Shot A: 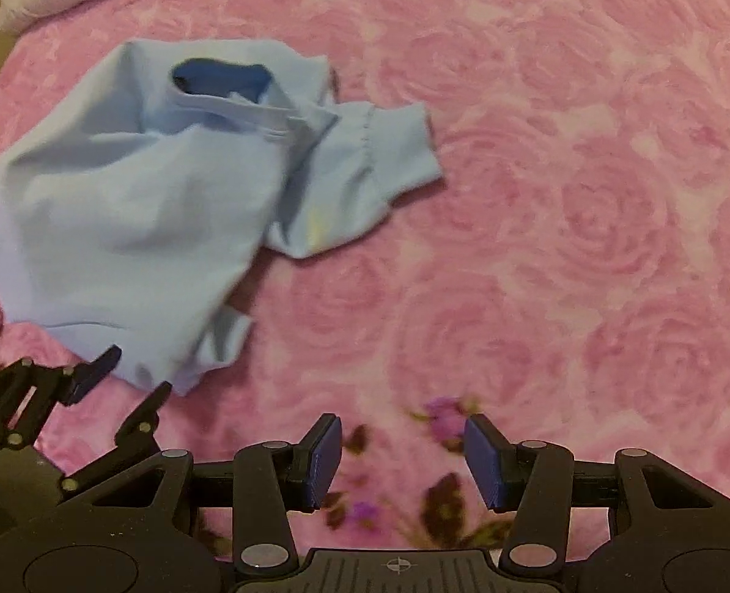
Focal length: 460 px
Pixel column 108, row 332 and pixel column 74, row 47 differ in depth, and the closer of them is pixel column 108, row 332.
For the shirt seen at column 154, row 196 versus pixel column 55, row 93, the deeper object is pixel column 55, row 93.
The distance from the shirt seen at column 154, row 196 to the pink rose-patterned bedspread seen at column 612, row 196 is 14.0 inches.
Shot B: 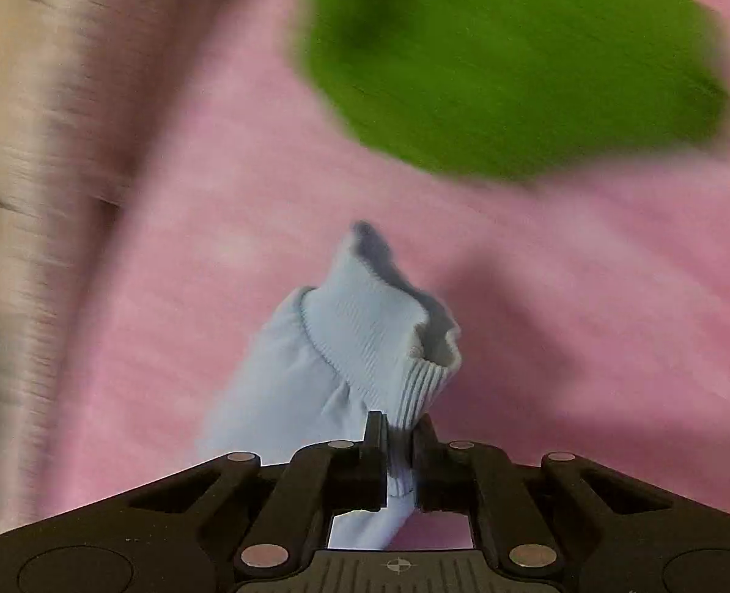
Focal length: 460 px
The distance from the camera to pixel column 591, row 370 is 6.4 inches.
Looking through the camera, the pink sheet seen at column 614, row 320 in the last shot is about 6.4 inches away.
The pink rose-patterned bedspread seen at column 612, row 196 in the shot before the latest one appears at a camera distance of 11.7 inches.
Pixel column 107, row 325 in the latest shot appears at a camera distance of 19.8 inches.
